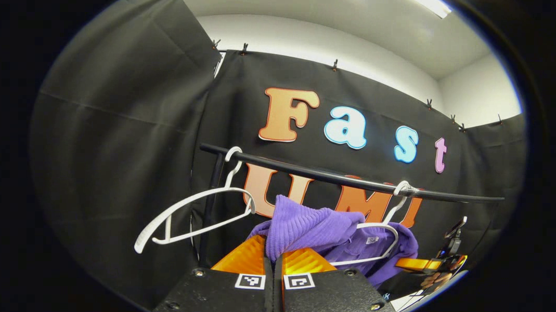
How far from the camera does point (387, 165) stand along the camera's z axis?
0.696 meters

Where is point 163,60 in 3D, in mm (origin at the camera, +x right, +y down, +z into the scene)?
(-427, -397, 405)

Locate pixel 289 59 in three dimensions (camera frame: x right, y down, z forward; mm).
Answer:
(66, -614, 789)

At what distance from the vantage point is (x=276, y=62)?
78.7 cm

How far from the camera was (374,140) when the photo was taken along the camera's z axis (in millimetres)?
719

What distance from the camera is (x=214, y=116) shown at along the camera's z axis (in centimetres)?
74.9

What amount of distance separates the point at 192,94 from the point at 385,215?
115.1 cm

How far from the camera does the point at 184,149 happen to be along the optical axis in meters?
0.654

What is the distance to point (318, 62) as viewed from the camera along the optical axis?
82.8 cm

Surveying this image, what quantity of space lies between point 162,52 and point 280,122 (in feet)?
2.022

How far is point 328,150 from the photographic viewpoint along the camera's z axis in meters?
0.718

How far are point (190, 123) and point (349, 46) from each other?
1.264 metres

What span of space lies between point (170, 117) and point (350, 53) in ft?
3.994

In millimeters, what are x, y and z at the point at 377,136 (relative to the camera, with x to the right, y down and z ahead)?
(501, -109, 721)

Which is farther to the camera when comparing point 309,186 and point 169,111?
point 309,186

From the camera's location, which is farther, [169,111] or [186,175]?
[186,175]

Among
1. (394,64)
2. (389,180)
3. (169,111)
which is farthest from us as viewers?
(394,64)

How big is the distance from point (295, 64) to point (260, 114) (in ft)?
1.325

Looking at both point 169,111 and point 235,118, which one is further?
point 235,118

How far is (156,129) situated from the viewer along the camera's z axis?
18.70 inches

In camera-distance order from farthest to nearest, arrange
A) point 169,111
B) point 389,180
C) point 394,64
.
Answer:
point 394,64
point 389,180
point 169,111

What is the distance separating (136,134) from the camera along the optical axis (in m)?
0.384

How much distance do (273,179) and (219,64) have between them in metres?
0.798
